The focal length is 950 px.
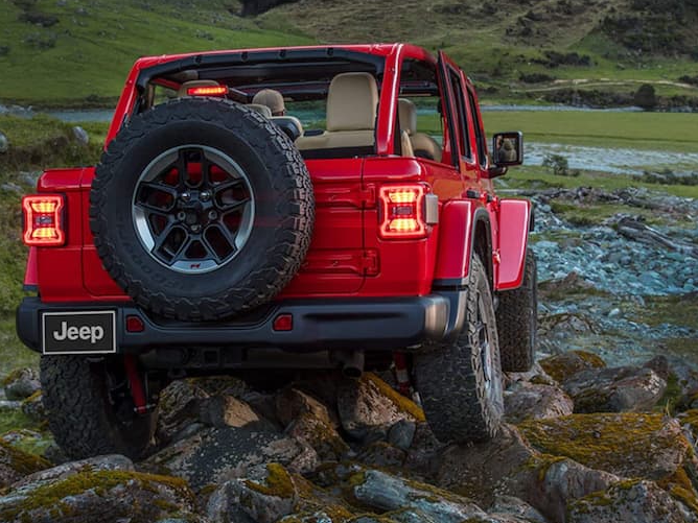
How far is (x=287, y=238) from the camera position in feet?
15.0

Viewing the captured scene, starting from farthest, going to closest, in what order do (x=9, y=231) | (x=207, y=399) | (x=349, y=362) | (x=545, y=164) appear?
(x=545, y=164) > (x=9, y=231) > (x=207, y=399) > (x=349, y=362)

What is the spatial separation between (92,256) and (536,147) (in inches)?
1664

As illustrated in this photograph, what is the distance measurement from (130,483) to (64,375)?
50.7 inches

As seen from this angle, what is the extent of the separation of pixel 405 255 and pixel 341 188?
1.57 ft

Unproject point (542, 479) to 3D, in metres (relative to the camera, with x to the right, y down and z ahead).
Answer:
(1.05, 1.18, 5.07)

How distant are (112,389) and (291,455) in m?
1.21

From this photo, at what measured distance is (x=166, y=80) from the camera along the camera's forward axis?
659 centimetres

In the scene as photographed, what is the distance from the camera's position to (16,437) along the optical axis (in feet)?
23.5

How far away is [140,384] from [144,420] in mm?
460

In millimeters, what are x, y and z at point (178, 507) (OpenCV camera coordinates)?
(-810, 1172, 4557)

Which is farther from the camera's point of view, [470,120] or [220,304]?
[470,120]

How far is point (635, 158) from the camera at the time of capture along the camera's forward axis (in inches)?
1675

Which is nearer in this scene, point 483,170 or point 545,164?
point 483,170

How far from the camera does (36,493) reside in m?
4.41

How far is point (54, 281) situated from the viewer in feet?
17.3

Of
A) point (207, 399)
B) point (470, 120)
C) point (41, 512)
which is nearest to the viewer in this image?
point (41, 512)

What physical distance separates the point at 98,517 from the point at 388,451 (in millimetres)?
1983

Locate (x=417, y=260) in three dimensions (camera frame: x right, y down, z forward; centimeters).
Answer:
(35, -1, 486)

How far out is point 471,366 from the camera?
17.0 feet

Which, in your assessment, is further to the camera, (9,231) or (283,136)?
(9,231)

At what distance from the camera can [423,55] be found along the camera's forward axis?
20.7 feet

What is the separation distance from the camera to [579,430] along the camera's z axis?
19.4 ft
